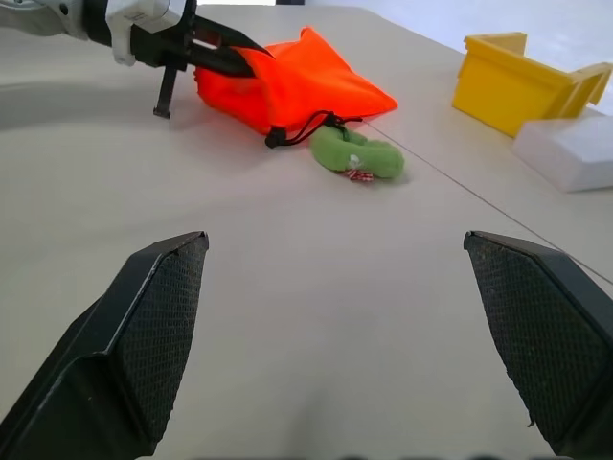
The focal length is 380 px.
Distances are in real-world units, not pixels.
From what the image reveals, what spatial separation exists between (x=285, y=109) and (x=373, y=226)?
0.134 meters

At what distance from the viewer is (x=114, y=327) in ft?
0.195

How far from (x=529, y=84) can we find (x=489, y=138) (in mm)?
65

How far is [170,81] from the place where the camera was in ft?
1.023

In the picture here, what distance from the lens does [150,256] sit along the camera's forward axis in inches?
2.94

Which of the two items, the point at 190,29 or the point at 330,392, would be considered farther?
the point at 190,29

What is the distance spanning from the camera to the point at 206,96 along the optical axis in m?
0.347

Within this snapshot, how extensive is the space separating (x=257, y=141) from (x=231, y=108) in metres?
0.039

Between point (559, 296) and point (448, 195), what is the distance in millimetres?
264

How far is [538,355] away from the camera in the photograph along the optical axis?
0.070 m

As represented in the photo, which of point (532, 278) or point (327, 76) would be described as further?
point (327, 76)

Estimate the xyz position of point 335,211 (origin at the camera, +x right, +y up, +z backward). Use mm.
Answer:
(24, 13, -275)

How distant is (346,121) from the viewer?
1.293 feet

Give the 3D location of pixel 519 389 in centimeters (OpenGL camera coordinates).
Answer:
(4.4, -3.3, -7.7)

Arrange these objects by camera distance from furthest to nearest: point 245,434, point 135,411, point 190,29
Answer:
point 190,29
point 245,434
point 135,411

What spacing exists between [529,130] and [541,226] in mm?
130

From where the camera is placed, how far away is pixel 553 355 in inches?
2.62

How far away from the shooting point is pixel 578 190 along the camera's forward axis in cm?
35.8

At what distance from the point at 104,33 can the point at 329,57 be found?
0.242 meters

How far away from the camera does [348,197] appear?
0.953 ft

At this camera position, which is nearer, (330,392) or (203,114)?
(330,392)

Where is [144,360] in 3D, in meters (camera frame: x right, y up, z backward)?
(-0.027, -0.023, -0.064)

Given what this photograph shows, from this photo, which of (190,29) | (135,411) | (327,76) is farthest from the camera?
(327,76)
